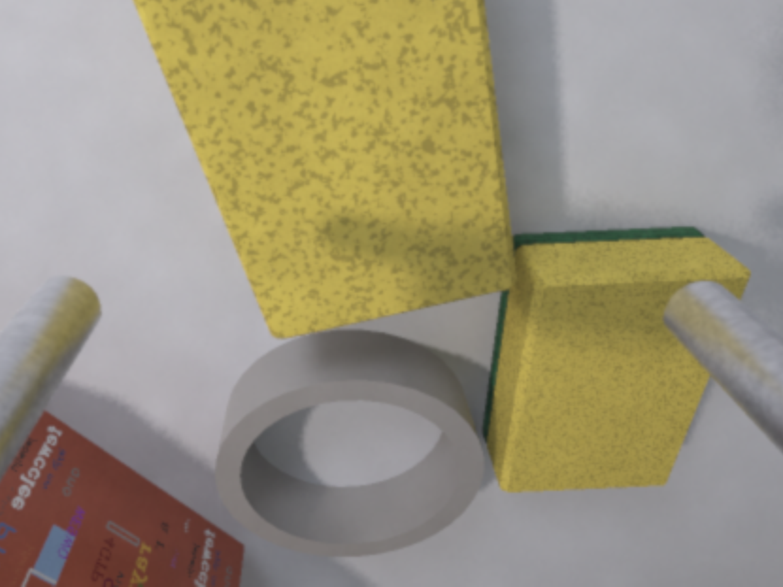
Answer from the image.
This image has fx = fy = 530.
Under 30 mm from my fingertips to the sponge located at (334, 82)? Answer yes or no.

no

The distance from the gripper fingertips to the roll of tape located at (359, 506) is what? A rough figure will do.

168 mm

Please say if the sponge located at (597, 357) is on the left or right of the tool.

right

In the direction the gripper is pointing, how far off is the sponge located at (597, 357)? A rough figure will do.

53 mm

